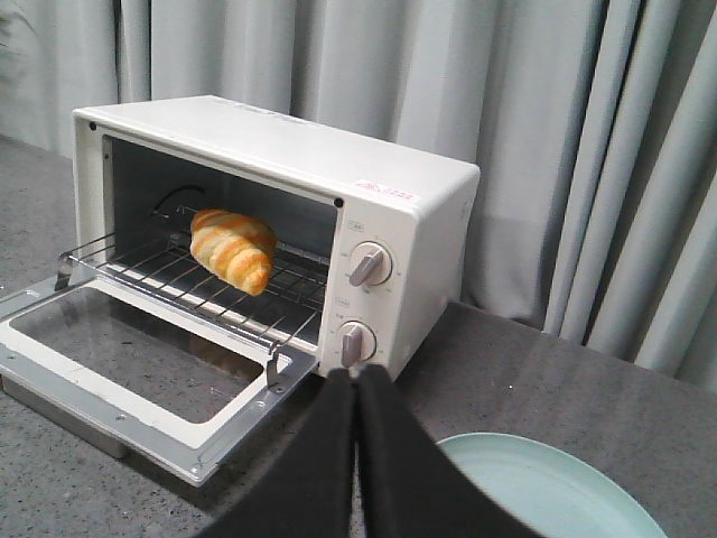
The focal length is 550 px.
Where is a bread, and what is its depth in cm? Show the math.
Position in the image: (232, 243)
Endpoints: (191, 241), (272, 261)
Apparent span = √((272 - 191)² + (261 - 241)²) = 83 px
True span ≈ 8.6 cm
Depth = focal length · true span / apparent span = 550 · 8.6 / 83 = 57.0 cm
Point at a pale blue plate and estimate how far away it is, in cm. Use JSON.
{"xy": [553, 492], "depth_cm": 45.3}
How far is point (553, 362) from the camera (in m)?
0.653
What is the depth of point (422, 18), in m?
0.676
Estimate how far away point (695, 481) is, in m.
0.504
